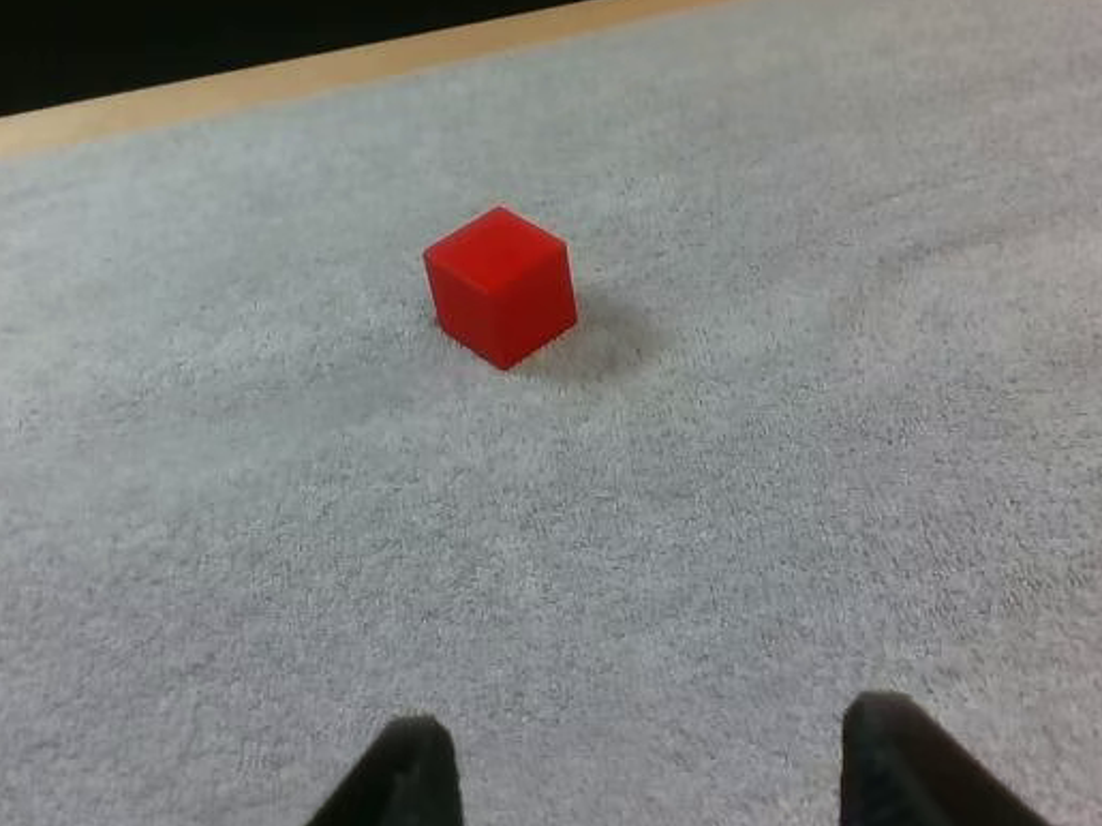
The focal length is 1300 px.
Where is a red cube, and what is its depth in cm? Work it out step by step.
Location: (501, 270)
Edges: (464, 227), (542, 344)
Size in the image = √((542 − 464)² + (344 − 227)²) = 141 px
Real size ≈ 5.2 cm
Distance from the camera = focal length × real size ÷ size in the image = 1300 × 5.2 ÷ 141 = 47.9 cm
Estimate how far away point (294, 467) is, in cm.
46.1
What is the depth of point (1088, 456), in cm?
42.0
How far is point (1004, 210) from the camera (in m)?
0.52
